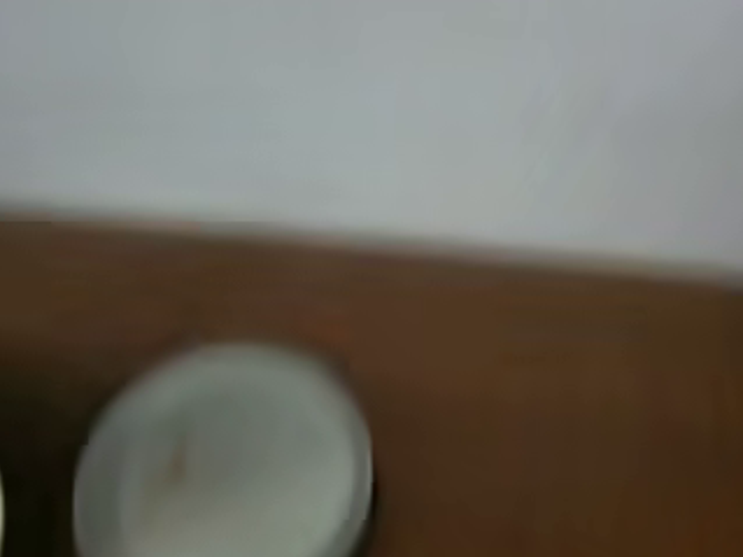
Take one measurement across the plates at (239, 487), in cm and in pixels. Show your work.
Physical size ≈ 18.9 cm
Edge pixels: (92, 436), (363, 530)
Size in pixels = sqrt((363 - 92)^2 + (530 - 436)^2) = 287 px
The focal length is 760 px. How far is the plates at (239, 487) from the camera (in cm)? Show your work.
Distance = focal length * physical size / size in pixels = 760 * 18.9 / 287 = 50.0 cm
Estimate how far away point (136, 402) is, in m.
0.515
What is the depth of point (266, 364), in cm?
53.3
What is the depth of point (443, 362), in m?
0.560
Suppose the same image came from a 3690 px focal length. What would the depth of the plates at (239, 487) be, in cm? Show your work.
Distance = focal length * physical size / size in pixels = 3690 * 18.9 / 287 = 243.0 cm
